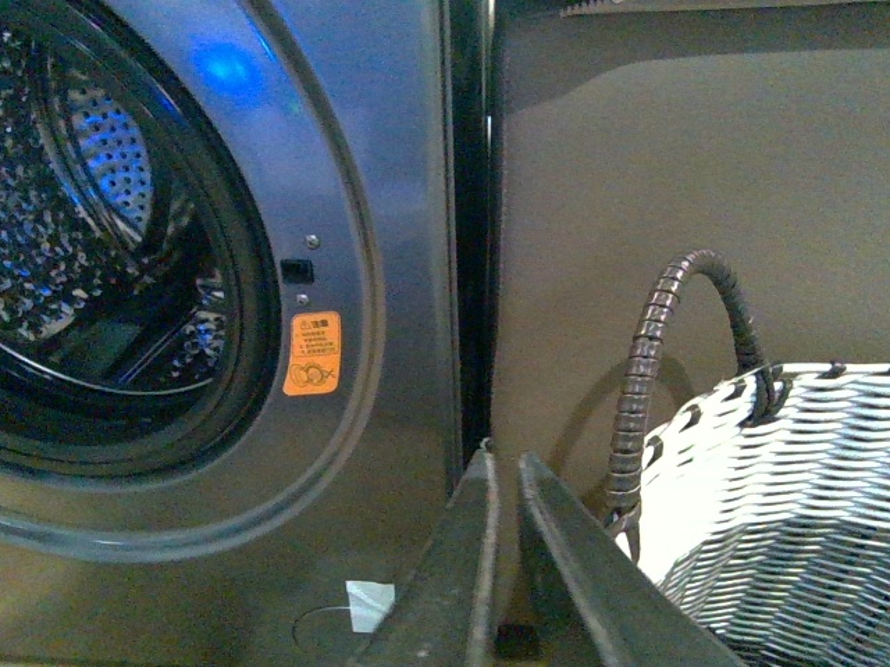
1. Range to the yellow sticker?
14 inches
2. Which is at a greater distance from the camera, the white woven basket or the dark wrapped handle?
The white woven basket
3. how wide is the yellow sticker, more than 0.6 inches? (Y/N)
Y
